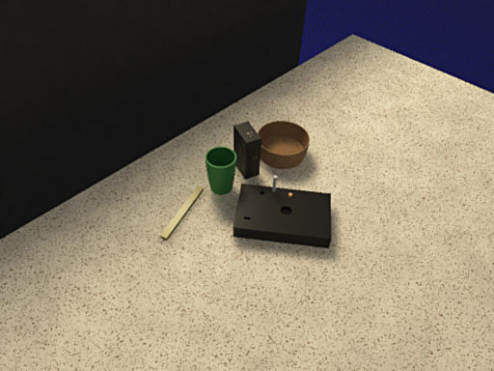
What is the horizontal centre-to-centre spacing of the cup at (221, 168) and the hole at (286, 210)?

5.7 in.

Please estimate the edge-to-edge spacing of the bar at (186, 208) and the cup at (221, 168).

0.5 in.

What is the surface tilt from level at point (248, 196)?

0 deg.

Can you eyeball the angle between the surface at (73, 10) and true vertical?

0 deg.

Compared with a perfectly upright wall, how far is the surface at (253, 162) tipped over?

0 deg.

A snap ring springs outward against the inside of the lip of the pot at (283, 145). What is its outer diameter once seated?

4.2 in.

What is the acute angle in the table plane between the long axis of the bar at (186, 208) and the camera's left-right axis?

65 deg.

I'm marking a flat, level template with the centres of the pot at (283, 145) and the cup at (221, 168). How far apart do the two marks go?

6.3 in.

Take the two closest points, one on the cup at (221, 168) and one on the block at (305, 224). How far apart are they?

0.7 in.

